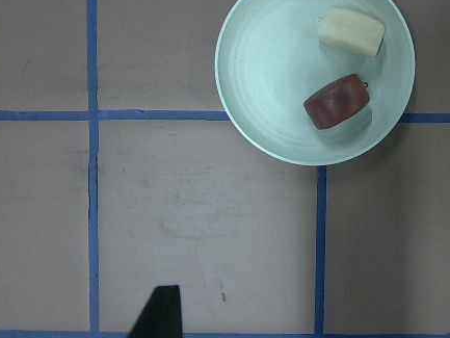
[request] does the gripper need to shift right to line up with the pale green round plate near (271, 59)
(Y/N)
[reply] N
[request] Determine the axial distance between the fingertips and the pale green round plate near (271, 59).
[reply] around 0.350 m
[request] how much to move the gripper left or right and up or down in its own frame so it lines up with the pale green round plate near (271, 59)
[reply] 0.032 m left, 0.084 m up
